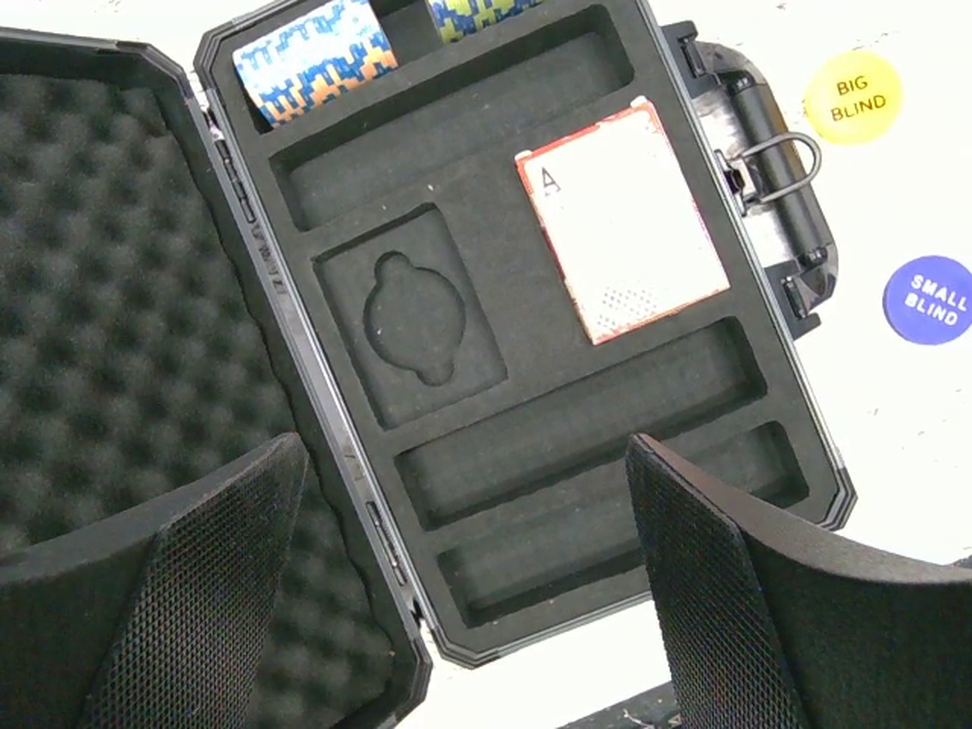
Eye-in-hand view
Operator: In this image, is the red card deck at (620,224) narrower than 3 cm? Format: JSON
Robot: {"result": false}
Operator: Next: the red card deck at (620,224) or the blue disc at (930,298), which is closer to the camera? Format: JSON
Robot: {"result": "red card deck"}
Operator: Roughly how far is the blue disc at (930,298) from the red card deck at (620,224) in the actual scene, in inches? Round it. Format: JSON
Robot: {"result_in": 7}
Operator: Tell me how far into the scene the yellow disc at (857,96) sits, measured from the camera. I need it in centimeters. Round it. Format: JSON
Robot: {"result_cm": 31}
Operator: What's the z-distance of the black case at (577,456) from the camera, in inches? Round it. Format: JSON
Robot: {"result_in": 12}
